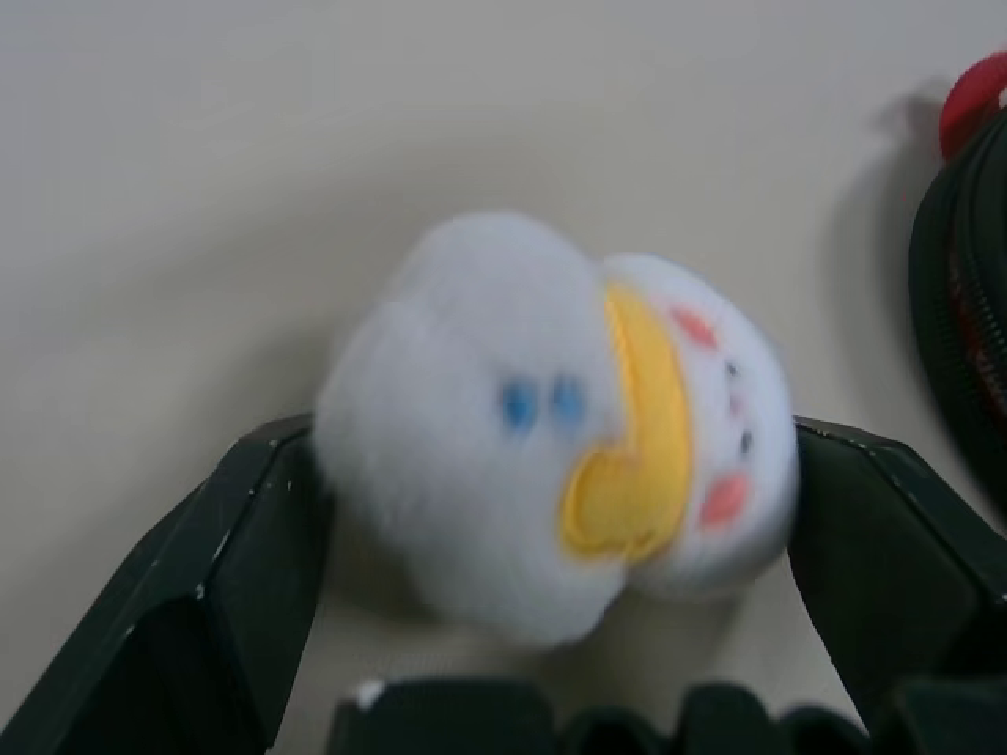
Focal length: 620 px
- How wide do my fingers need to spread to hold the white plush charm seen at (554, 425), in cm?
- 6.3 centimeters
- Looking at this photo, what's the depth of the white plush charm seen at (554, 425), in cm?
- 7.0 centimeters
